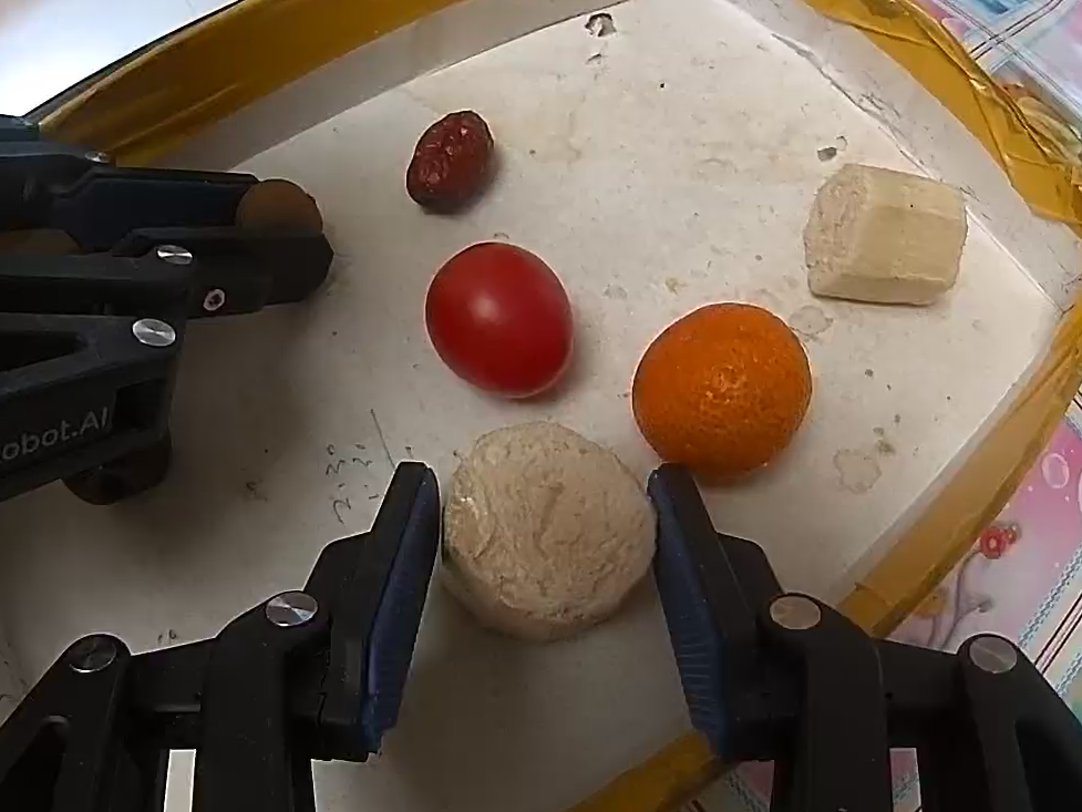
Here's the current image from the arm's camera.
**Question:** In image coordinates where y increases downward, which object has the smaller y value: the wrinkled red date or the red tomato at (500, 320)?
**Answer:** the wrinkled red date

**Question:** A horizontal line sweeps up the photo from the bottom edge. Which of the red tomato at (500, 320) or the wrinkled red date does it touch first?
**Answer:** the red tomato

